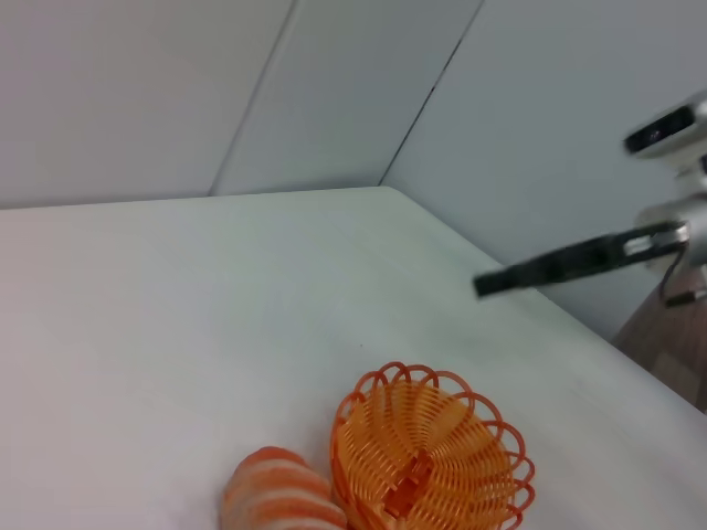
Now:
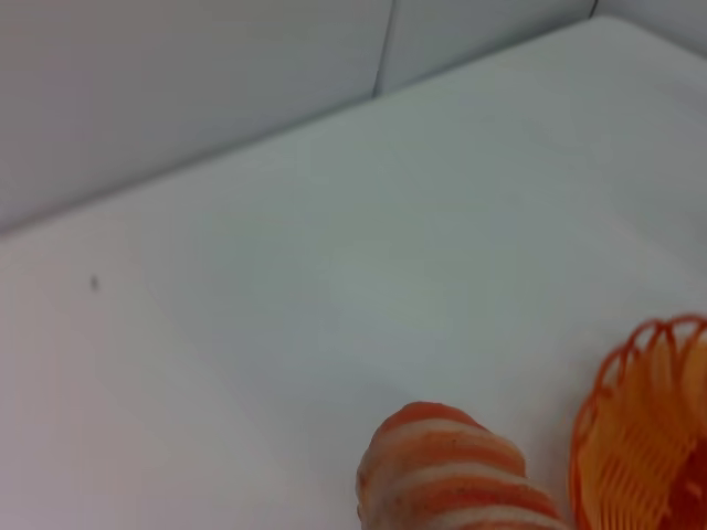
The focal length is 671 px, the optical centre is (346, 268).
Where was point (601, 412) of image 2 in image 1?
[357, 409]
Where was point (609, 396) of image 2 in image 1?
[363, 400]
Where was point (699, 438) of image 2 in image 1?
[420, 450]
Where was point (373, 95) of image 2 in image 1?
[210, 194]
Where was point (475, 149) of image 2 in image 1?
[286, 247]
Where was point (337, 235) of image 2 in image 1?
[172, 278]
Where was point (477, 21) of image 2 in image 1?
[298, 160]
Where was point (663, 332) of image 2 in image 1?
[403, 374]
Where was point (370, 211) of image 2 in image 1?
[201, 268]
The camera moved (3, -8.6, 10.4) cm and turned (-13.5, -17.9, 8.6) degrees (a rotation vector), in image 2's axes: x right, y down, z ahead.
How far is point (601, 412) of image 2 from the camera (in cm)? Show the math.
In image 1: (357, 409)
Lens distortion: small
Without the rotation = (357, 409) rotated by (13.5, 17.9, -8.6) degrees = (583, 232)
Shift in y = 232 - 412 = -180 px
Pixels from centre = 232 - 268 = -36 px
Depth = (focal length * move down - pixels from centre * move ahead) / shift = (671 * (-8.6) - (-36) * 10.4) / (-180) = (-5770.6 - (-374.4)) / (-180) = -5396.2 / (-180) = 30.0 cm
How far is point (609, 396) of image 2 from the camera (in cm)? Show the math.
In image 1: (363, 400)
Lens distortion: small
Without the rotation = (363, 400) rotated by (13.5, 17.9, -8.6) degrees = (588, 222)
Shift in y = 222 - 396 = -174 px
Pixels from centre = 222 - 268 = -46 px
Depth = (focal length * move down - pixels from centre * move ahead) / shift = (671 * (-8.6) - (-46) * 10.4) / (-174) = (-5770.6 - (-478.4)) / (-174) = -5292.2 / (-174) = 30.4 cm
